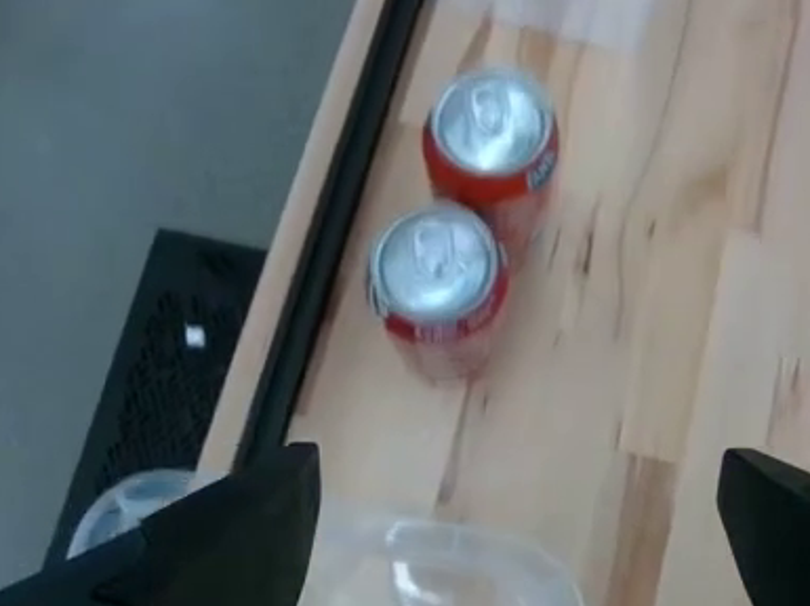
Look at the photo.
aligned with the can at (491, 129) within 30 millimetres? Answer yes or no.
no
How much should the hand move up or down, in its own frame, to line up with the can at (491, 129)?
up 48 millimetres
